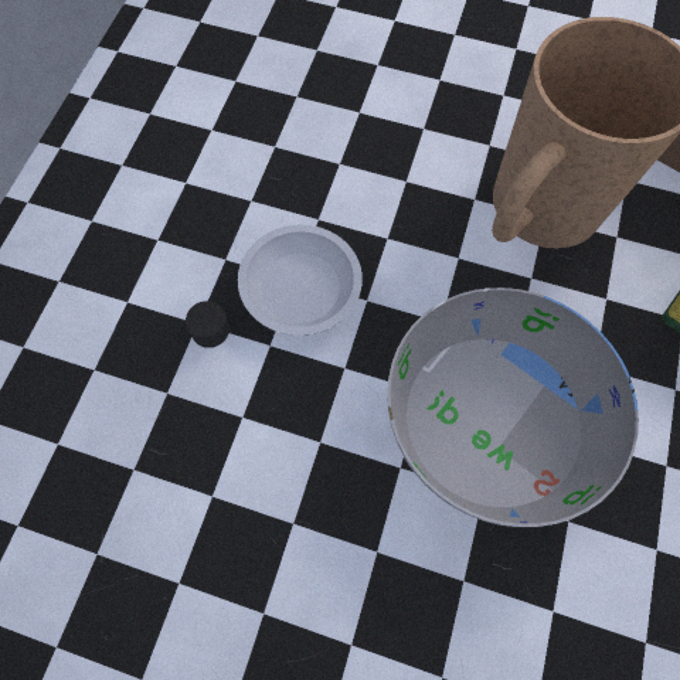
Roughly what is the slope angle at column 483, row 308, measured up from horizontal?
73 deg

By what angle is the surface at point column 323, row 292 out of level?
0 deg

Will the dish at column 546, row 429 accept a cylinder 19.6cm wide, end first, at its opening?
No

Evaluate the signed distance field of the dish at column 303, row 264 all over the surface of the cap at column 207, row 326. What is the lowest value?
1.0cm

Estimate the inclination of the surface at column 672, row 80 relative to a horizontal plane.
87 deg

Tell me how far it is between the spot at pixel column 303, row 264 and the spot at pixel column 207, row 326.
6.3cm

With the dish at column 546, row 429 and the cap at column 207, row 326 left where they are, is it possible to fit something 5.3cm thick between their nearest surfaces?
Yes

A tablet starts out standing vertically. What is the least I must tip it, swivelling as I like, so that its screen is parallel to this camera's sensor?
67 deg

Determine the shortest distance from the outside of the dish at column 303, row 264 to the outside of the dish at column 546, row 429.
3.6cm

